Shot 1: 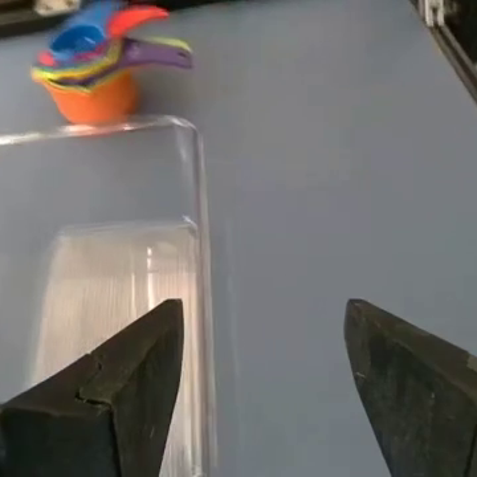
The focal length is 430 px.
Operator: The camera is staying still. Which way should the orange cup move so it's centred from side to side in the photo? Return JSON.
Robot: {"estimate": "right"}
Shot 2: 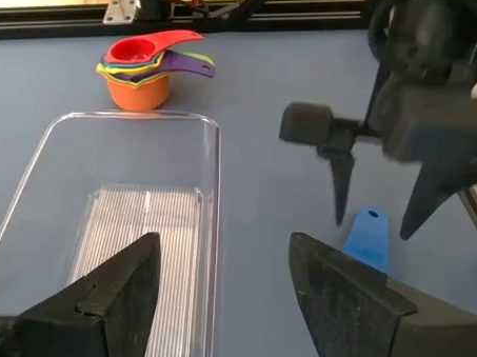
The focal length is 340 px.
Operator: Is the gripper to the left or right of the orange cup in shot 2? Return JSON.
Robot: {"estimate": "right"}
